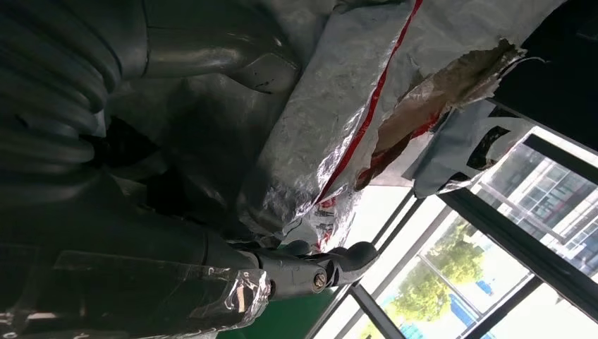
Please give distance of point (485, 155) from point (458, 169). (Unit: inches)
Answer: 1.1 inches
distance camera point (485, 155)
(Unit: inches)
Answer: 12.2 inches
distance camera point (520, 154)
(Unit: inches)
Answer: 82.2 inches
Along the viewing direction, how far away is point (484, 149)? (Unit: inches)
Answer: 12.1 inches
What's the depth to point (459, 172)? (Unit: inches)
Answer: 12.7 inches
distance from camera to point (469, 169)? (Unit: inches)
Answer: 12.6 inches
